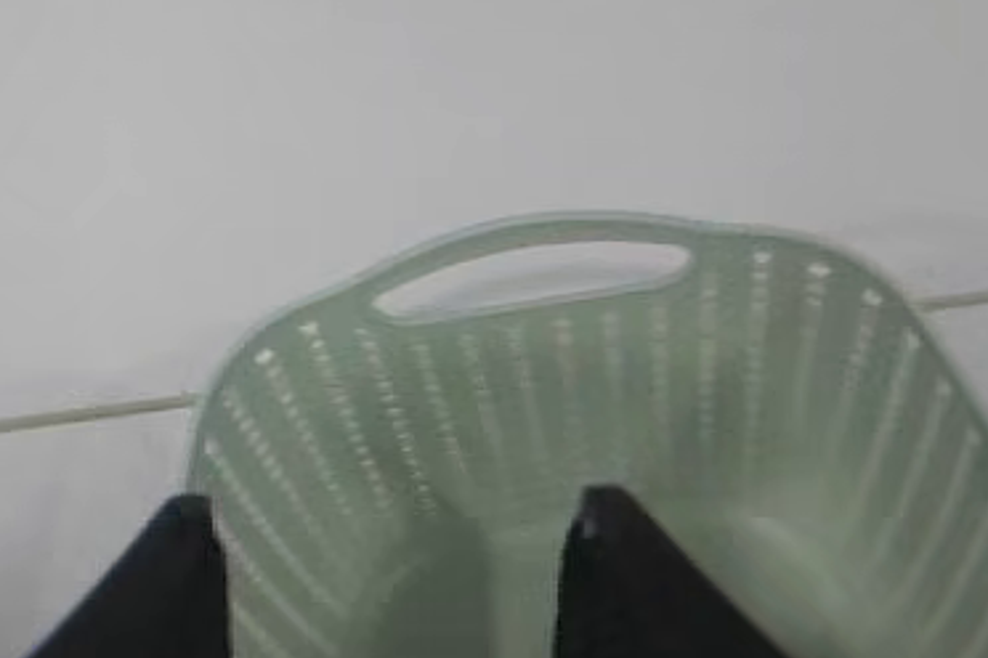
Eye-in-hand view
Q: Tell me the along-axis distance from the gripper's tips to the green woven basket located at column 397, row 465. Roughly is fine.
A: About 0.17 meters.
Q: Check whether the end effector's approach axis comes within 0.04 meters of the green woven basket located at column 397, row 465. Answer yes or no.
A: No.
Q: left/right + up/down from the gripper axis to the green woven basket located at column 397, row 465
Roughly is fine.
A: 0.01 meters to the right / 0.10 meters down.
